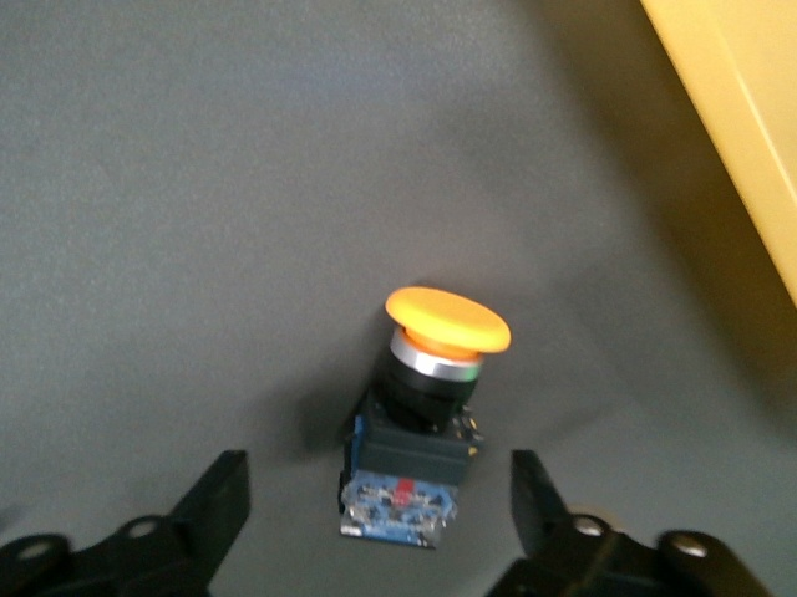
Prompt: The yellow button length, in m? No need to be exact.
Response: 0.04 m.

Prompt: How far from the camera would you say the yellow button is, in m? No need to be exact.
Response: 0.14 m.

